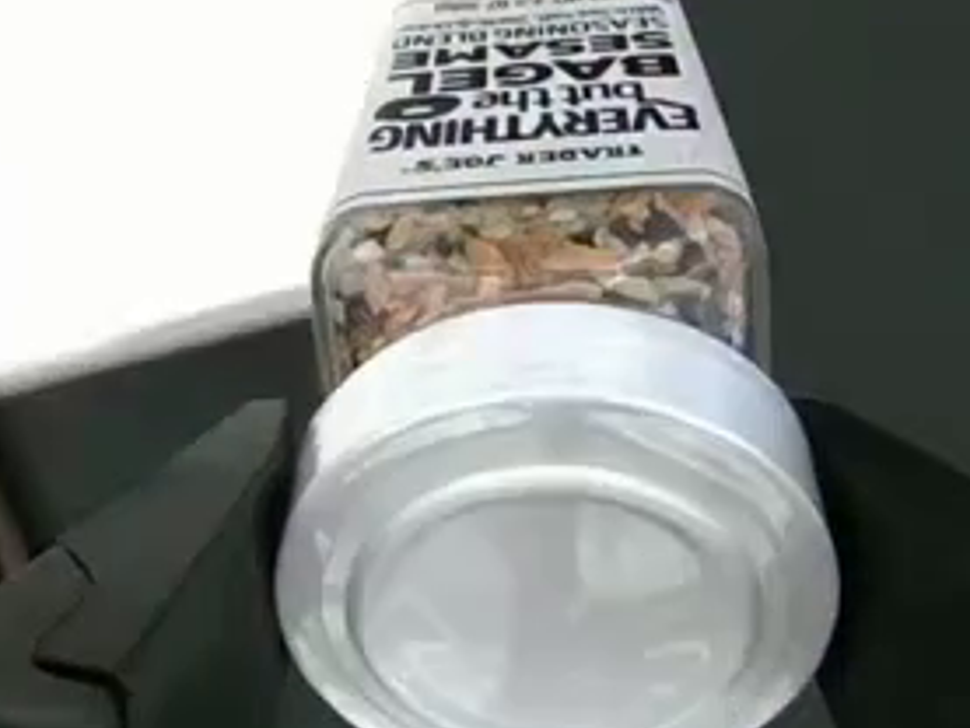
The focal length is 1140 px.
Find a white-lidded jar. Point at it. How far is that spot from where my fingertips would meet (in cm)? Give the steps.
Where the fingertips would meet: pixel (534, 474), depth ≈ 11.0 cm
White-lidded jar: pixel (565, 579), depth ≈ 8.9 cm
Ahead = object depth − fingertip depth = 8.9 − 11.0 = -2.1 cm
Right of the fingertips ≈ 0.1 cm
Down from the fingertips ≈ 0.5 cm
Total distance = √(ahead² + right² + down²) = √((-2.1)² + 0.1² + 0.5²) = 2.2 cm
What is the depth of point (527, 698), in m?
0.10
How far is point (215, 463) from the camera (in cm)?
9.0
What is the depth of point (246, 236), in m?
0.25
